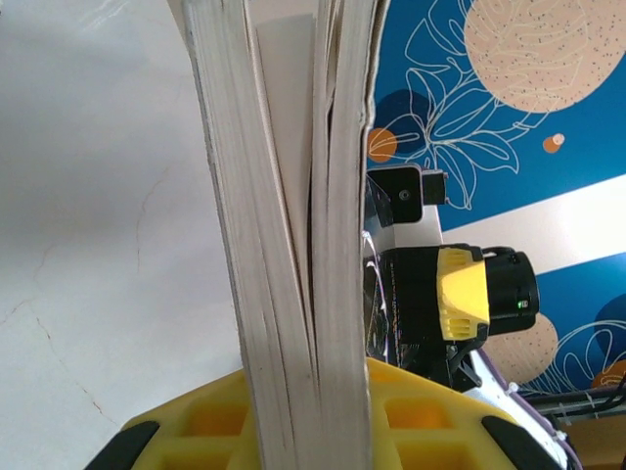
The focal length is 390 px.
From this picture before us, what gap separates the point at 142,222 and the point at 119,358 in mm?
160

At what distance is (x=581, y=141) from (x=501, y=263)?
0.437 metres

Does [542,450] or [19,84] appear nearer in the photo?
[542,450]

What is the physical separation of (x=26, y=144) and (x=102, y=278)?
0.142 meters

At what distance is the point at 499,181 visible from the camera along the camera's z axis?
653mm

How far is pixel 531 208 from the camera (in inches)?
25.47

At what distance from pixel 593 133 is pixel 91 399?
75.6cm

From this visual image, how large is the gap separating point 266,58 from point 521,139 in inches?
26.93

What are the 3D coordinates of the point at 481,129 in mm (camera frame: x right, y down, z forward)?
(283, -174, 646)

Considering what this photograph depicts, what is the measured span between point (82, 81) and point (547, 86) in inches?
26.16

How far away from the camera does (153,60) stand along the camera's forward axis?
0.585 meters

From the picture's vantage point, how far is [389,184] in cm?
28.4

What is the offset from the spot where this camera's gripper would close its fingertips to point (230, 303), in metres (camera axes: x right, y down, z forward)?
(-0.124, 0.068, 0.470)

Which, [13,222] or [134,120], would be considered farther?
[134,120]

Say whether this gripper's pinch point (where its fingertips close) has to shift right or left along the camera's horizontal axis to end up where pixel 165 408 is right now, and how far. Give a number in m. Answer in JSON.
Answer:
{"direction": "left", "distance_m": 0.029}

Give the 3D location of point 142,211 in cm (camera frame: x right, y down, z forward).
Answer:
(-20.8, -2.6, 46.3)

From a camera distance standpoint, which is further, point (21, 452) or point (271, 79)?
point (21, 452)

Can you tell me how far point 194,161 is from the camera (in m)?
0.599

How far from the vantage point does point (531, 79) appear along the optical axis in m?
0.612

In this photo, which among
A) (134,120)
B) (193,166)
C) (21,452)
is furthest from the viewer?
(193,166)

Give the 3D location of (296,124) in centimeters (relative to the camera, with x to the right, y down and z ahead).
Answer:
(-0.3, -1.7, 5.9)

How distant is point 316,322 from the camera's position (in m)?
0.057

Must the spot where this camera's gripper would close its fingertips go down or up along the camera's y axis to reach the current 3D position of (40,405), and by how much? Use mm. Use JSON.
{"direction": "down", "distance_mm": 100}

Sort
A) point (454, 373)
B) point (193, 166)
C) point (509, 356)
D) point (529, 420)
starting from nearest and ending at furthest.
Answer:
point (454, 373), point (529, 420), point (193, 166), point (509, 356)

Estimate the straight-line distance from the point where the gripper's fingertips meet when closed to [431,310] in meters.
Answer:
0.178

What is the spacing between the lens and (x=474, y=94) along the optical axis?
0.640 metres

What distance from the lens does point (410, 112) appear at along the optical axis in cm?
67.5
